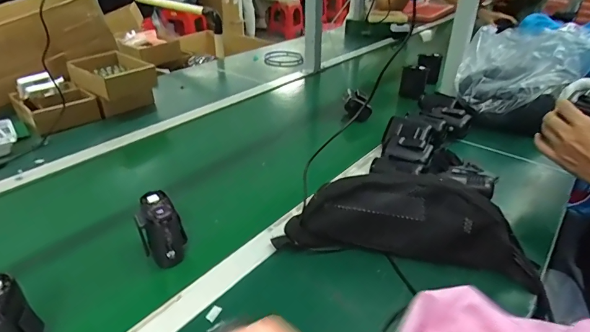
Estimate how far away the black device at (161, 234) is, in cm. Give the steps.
Edge pixels: (147, 192), (174, 266)
Real size ≈ 10.3 cm
Size in pixels = √((174 − 147)² + (266 − 192)²) = 79 px
Focal length ≈ 390 px
Depth = focal length × real size / size in pixels = 390 × 10.3 / 79 = 50.8 cm
